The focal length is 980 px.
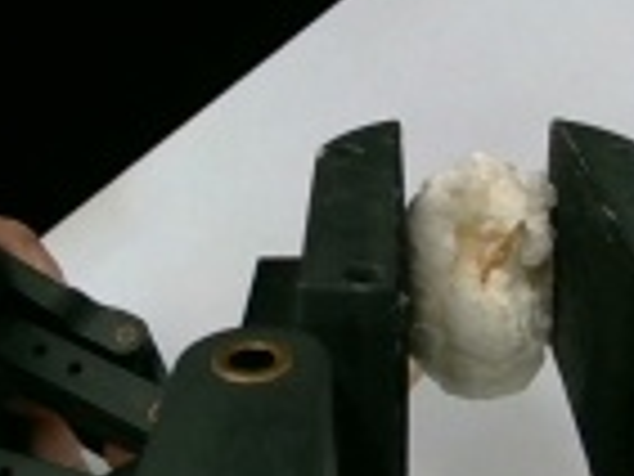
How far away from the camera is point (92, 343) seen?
0.775 feet

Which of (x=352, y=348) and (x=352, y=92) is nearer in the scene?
(x=352, y=348)

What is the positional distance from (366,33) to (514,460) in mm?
250

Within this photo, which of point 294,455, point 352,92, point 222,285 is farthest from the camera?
point 352,92

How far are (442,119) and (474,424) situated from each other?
0.139 m

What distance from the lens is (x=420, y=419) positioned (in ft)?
0.937

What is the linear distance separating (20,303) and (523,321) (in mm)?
176

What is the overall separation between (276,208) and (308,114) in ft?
0.187

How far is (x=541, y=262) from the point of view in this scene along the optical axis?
95mm

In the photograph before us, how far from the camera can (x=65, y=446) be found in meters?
0.250

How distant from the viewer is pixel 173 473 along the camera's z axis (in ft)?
0.209

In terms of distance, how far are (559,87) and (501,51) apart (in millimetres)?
43

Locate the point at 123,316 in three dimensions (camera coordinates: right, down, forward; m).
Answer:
(-0.046, 0.018, 0.242)

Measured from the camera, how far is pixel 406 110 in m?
0.392

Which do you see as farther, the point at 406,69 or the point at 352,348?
the point at 406,69

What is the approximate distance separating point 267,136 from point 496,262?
357 millimetres

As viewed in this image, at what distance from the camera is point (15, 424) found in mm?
247

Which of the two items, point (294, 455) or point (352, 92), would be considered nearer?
point (294, 455)

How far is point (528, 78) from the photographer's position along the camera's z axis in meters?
0.355

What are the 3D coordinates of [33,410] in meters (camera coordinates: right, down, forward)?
(-0.068, 0.041, 0.246)

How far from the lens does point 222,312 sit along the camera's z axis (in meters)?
0.376

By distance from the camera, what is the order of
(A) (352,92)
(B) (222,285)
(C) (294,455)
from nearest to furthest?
(C) (294,455), (B) (222,285), (A) (352,92)

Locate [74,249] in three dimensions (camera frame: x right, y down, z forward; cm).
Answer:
(-11.6, 0.4, 48.5)
